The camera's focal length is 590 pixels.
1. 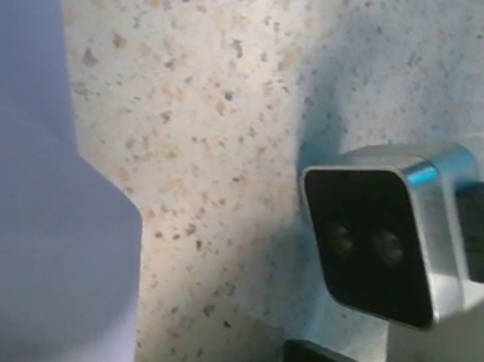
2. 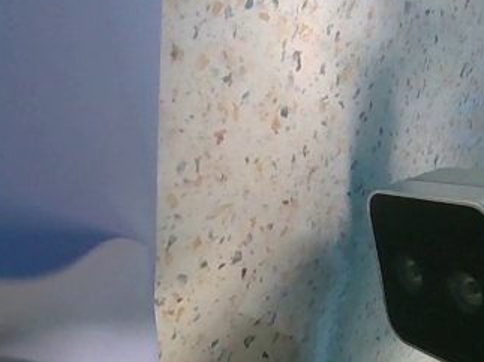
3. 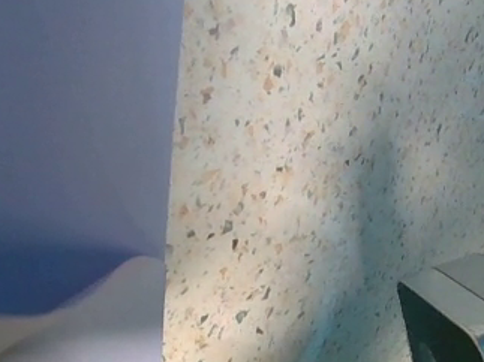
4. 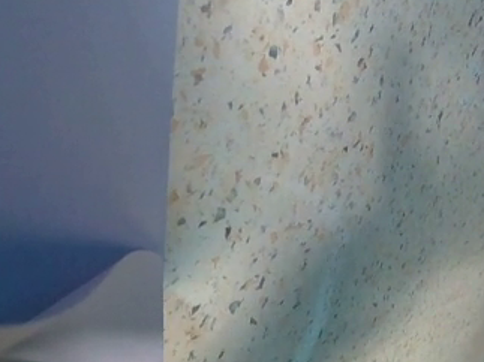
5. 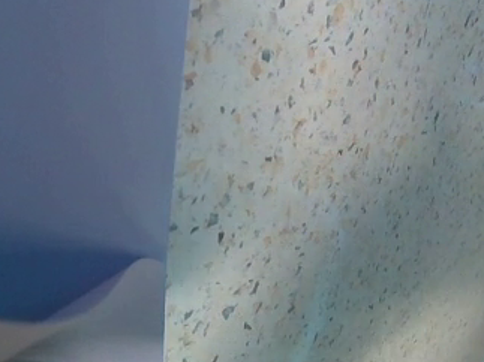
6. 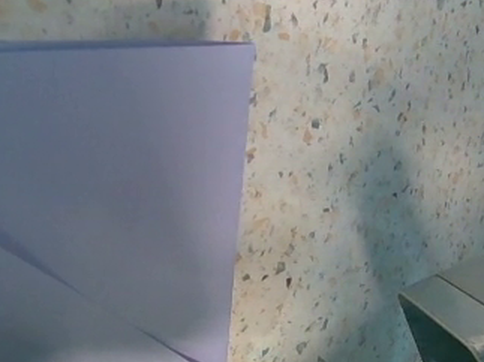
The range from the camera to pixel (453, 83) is eighteen centimetres.
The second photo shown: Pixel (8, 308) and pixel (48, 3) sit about four centimetres from each other.
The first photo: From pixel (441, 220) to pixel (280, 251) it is five centimetres.
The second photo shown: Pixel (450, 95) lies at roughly twenty-one centimetres from the camera.
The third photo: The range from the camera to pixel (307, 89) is thirteen centimetres.
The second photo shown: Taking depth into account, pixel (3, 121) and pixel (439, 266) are ten centimetres apart.
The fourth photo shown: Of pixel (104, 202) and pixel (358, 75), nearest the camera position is pixel (104, 202).
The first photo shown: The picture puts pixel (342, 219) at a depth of sixteen centimetres.
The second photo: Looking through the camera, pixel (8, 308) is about eight centimetres away.
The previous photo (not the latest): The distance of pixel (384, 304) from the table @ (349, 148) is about nine centimetres.
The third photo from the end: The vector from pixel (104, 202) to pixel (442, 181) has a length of eighteen centimetres.
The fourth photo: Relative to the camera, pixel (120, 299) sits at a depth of nine centimetres.
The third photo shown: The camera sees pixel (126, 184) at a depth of nine centimetres.
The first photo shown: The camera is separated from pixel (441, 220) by fourteen centimetres.
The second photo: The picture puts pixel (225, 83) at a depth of ten centimetres.
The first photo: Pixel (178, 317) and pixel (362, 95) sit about ten centimetres from each other.
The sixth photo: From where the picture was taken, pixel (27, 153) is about seven centimetres away.
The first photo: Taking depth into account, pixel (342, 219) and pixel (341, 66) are five centimetres apart.
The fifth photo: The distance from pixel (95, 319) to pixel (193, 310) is three centimetres.
